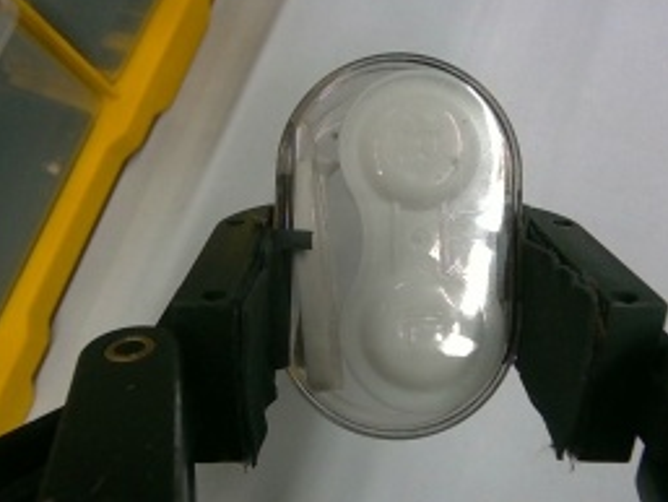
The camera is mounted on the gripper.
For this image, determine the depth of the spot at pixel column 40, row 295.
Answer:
9.1in
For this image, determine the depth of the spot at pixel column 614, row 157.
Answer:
9.1in
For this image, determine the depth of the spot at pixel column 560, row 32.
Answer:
9.8in
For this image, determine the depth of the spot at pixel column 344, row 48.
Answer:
10.4in
